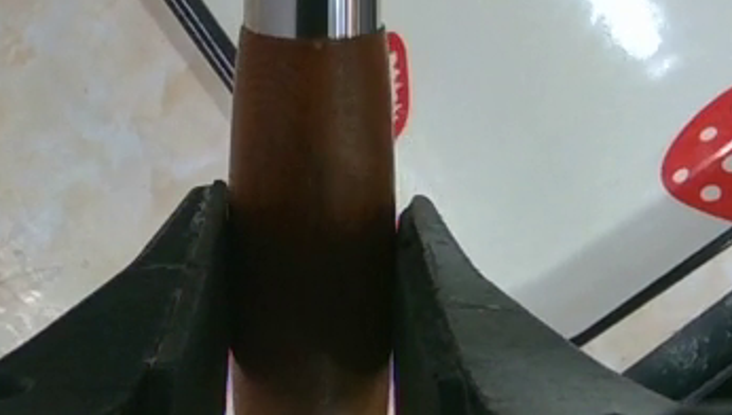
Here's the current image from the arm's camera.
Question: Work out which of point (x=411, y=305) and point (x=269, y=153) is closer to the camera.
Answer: Point (x=411, y=305)

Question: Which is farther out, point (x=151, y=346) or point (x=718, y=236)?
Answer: Point (x=718, y=236)

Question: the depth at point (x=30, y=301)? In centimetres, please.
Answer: 29.0 cm

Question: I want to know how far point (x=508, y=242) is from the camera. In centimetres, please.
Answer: 31.0 cm

